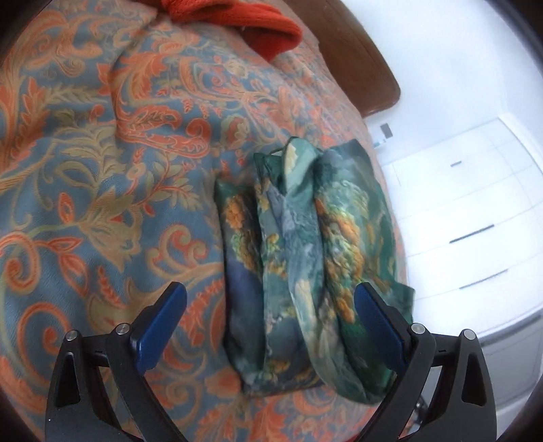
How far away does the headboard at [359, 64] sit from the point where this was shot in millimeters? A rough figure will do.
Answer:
1143 millimeters
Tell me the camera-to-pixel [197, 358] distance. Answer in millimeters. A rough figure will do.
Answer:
116 millimeters
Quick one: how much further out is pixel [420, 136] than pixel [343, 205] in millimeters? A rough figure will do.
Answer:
1490 millimeters
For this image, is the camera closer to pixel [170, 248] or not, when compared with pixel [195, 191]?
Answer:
Yes
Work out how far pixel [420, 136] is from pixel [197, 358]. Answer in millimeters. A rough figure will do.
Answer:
2444 millimeters
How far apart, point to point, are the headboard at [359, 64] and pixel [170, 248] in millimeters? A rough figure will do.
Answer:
1769 millimeters
